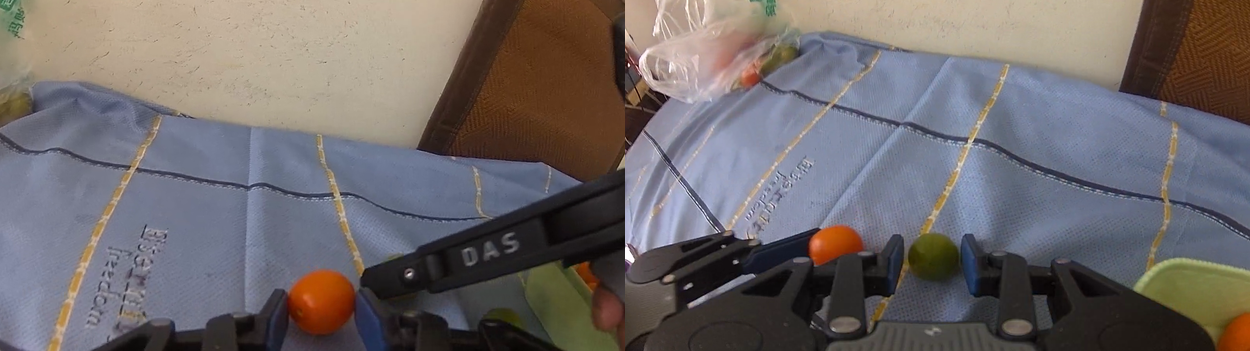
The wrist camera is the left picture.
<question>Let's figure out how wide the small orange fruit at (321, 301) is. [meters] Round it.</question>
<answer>0.03 m</answer>
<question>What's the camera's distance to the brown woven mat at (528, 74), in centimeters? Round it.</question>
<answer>33 cm</answer>
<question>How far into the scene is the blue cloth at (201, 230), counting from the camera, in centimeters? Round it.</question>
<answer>21 cm</answer>
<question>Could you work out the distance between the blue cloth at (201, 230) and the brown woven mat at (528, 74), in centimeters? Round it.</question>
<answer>35 cm</answer>
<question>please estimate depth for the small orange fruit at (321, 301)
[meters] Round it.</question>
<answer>0.15 m</answer>
